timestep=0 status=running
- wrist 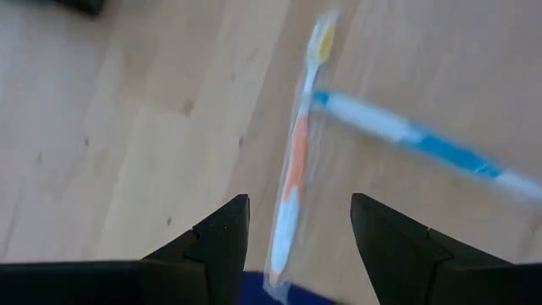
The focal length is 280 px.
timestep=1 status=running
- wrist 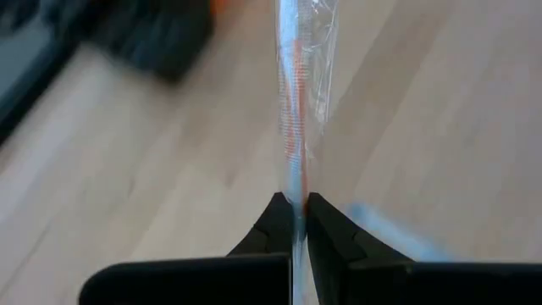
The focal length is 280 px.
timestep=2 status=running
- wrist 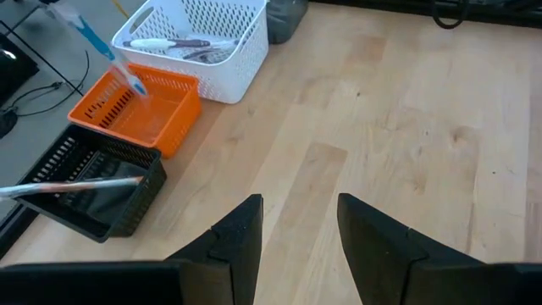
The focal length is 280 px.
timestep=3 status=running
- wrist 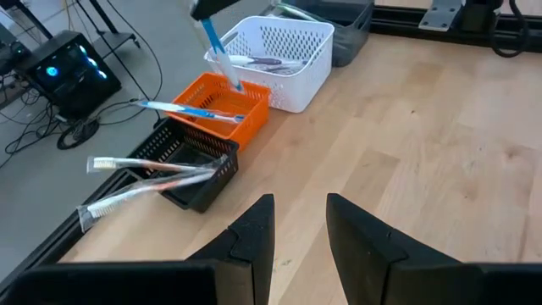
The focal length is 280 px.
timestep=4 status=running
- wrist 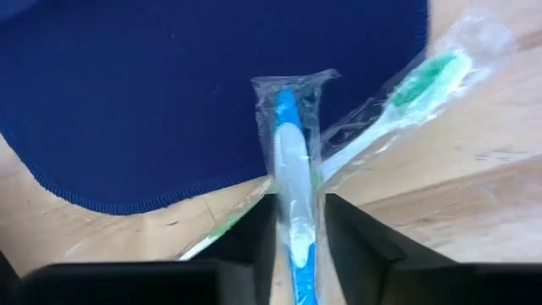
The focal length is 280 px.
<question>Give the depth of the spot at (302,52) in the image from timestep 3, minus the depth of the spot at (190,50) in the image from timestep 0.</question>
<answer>30.9 centimeters.</answer>
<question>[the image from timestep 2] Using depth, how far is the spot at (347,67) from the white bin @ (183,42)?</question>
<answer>Approximately 24.4 centimeters.</answer>
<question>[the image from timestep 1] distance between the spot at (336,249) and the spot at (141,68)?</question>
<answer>Approximately 30.1 centimeters.</answer>
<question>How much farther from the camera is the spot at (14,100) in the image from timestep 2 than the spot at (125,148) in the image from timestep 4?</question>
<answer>169.0 centimeters.</answer>
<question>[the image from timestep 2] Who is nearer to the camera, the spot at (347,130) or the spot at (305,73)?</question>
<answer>The spot at (347,130).</answer>
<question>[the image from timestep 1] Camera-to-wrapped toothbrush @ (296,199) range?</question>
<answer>Approximately 9.8 centimeters.</answer>
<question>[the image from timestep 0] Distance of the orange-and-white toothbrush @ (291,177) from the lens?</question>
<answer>Approximately 19.2 centimeters.</answer>
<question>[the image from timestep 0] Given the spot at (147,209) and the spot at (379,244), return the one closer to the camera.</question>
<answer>The spot at (379,244).</answer>
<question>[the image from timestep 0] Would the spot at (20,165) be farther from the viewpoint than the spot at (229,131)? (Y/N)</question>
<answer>Y.</answer>
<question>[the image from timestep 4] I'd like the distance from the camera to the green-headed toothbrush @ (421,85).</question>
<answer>Approximately 9.9 centimeters.</answer>
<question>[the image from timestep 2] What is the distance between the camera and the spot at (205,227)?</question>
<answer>Approximately 31.7 centimeters.</answer>
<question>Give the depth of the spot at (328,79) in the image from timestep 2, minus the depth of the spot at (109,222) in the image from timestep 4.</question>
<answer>25.5 centimeters.</answer>
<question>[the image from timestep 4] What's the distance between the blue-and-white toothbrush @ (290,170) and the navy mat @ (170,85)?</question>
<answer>Approximately 6.4 centimeters.</answer>
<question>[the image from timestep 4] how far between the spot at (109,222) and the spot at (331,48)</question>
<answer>Approximately 14.2 centimeters.</answer>
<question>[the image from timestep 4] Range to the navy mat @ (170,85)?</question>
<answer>Approximately 11.9 centimeters.</answer>
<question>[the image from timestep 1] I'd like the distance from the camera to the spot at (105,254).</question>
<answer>Approximately 24.8 centimeters.</answer>
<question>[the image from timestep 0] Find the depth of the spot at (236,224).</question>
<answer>Approximately 8.1 centimeters.</answer>
